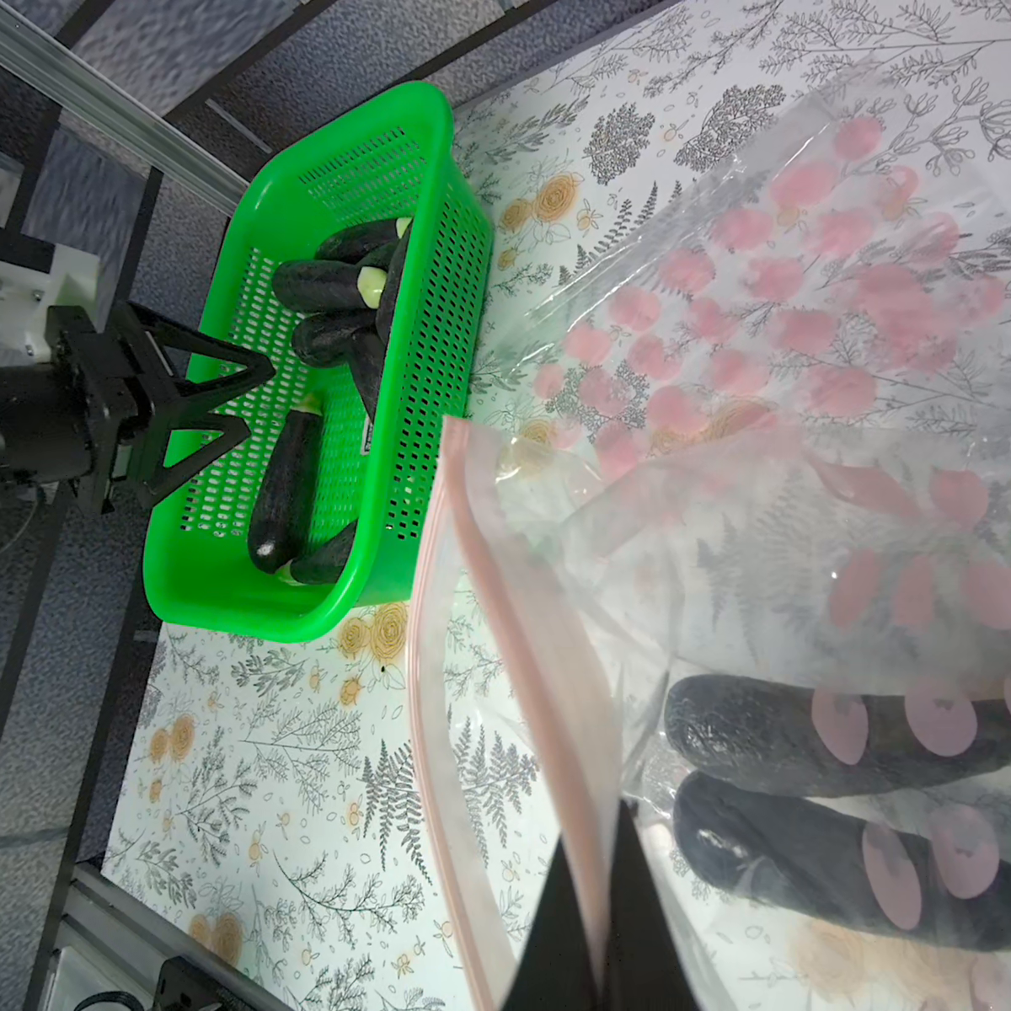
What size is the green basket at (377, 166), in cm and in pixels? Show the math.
Actual size ≈ 37.3 cm
Edges: (264, 638), (404, 84)
Size in pixels = √((404 - 264)² + (638 - 84)²) = 571 px
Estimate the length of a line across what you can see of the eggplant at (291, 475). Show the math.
Actual size ≈ 15.5 cm
Edges: (267, 572), (311, 397)
Size in pixels = √((311 - 267)² + (572 - 397)²) = 180 px
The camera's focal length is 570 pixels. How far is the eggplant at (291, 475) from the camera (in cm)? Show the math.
Depth = focal length · actual size / size in pixels = 570 · 15.5 / 180 = 49.1 cm
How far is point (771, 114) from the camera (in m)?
0.373
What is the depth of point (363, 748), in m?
0.416
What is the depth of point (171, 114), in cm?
62.2
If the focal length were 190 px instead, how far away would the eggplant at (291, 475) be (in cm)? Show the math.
Depth = focal length · actual size / size in pixels = 190 · 15.5 / 180 = 16.4 cm
